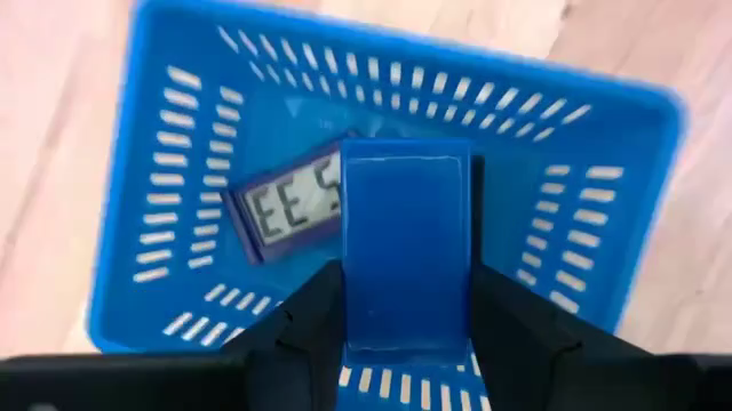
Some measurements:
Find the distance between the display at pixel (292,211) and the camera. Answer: Approximately 15.9 cm
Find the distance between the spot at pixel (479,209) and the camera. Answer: Approximately 16.1 cm
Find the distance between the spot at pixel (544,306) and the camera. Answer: Approximately 7.6 cm
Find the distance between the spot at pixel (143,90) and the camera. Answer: Approximately 12.1 cm
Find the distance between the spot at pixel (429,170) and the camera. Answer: Approximately 9.6 cm
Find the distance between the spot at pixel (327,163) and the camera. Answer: Approximately 15.6 cm
